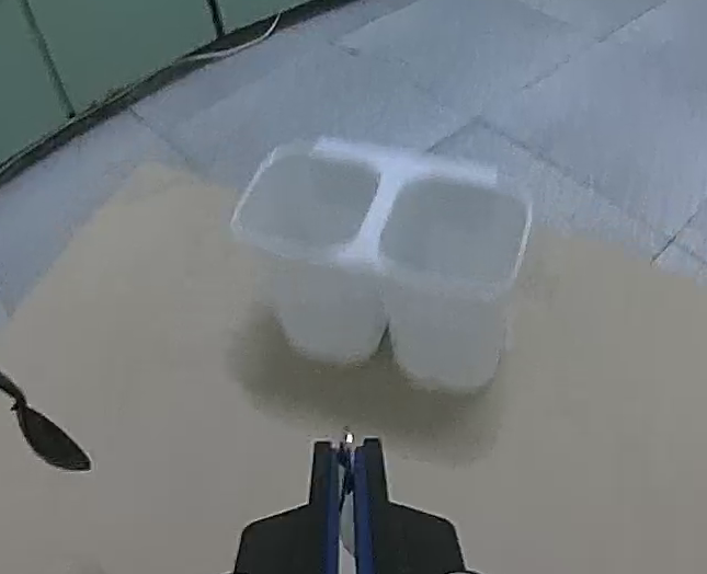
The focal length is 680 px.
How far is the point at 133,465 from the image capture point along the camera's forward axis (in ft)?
1.329

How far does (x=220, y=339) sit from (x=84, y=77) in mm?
1235

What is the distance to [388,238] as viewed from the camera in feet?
1.125

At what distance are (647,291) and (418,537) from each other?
1.320ft

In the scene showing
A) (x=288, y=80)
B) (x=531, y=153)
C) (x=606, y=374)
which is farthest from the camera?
(x=288, y=80)

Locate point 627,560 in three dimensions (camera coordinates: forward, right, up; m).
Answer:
(0.333, 0.153, -0.152)

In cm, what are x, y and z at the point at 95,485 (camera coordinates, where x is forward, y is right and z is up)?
(39.8, -16.5, -12.8)

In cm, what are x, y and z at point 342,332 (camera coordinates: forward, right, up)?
(40.9, -0.7, -2.8)

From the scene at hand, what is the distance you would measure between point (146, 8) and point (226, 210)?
1146mm

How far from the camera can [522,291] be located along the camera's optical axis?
0.458 meters

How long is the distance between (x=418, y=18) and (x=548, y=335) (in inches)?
57.82

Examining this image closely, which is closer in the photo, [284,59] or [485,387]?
[485,387]

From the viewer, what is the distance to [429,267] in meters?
0.352

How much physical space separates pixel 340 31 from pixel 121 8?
1.896ft

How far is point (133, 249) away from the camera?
20.73 inches

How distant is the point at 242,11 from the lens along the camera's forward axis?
161.6 centimetres

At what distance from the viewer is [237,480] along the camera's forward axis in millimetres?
393

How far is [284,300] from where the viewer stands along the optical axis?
390 mm

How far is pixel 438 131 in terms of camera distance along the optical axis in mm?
1377

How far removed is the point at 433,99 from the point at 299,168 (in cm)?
114.4

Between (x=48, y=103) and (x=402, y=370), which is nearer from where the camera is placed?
(x=402, y=370)

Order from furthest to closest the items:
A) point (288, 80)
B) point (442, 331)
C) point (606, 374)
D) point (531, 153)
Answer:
point (288, 80), point (531, 153), point (606, 374), point (442, 331)

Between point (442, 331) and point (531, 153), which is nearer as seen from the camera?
point (442, 331)
